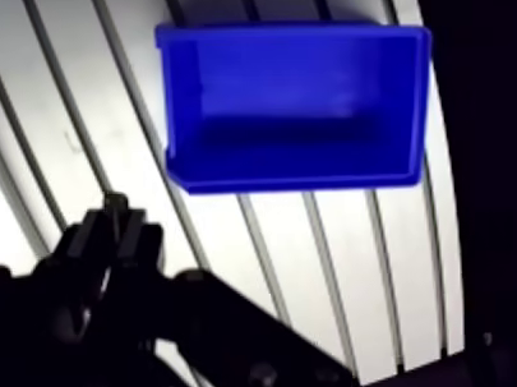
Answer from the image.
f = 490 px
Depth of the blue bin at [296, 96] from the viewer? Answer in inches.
About 13.9 in.

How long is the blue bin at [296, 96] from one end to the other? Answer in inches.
About 6.7 in.

